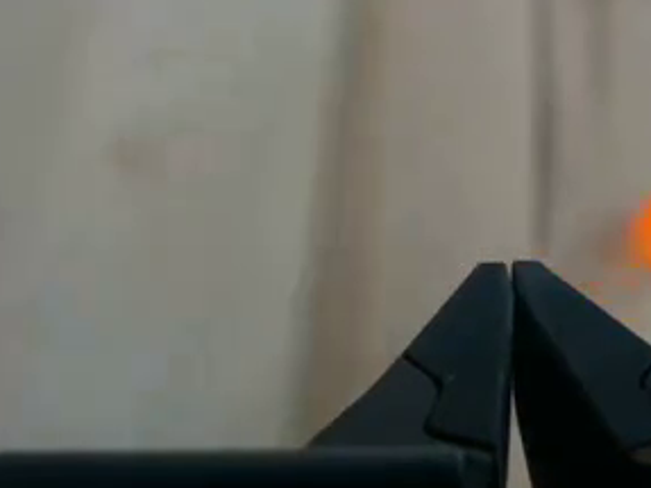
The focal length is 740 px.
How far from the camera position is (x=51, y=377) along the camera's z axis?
133 mm

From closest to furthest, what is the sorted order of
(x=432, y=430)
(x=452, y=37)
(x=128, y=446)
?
(x=432, y=430), (x=128, y=446), (x=452, y=37)

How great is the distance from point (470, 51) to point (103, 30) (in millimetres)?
73

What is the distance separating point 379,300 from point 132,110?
5.9 centimetres

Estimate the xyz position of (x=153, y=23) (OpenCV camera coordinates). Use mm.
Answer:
(-33, -43, 150)

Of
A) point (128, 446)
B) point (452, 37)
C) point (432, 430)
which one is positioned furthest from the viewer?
point (452, 37)

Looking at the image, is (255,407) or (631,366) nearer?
(631,366)

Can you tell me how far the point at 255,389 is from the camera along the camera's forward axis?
0.14 m

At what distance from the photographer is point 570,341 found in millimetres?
77

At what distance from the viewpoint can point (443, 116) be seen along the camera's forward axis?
14.9cm

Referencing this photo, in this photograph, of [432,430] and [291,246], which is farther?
[291,246]

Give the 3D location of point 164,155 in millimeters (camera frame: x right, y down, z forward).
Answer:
(-29, -17, 144)

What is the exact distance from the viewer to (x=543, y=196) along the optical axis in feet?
0.48

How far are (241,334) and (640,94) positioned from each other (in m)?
0.10

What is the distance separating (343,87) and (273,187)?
0.03 meters

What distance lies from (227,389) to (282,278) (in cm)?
2.1

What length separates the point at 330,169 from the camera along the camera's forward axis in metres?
0.14

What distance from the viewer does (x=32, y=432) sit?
0.13 m

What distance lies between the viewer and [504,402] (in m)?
0.07

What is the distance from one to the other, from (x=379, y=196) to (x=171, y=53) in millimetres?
49

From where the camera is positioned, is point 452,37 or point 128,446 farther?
point 452,37

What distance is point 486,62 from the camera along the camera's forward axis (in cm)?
15.3

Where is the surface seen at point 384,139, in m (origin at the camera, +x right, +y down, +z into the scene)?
(0.012, -0.021, 0.147)
